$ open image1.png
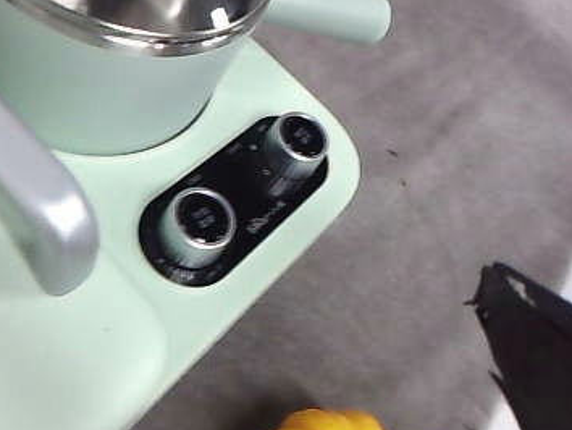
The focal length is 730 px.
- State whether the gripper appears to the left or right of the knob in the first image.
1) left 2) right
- 2) right
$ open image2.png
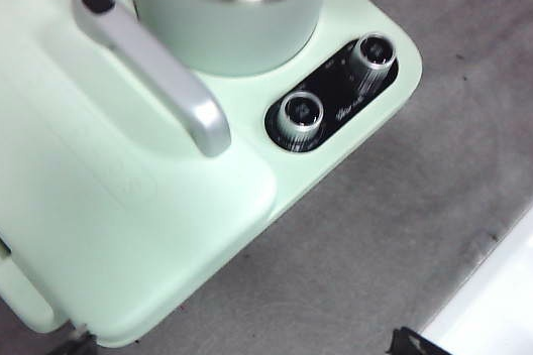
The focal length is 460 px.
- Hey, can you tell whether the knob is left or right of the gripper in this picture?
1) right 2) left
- 1) right
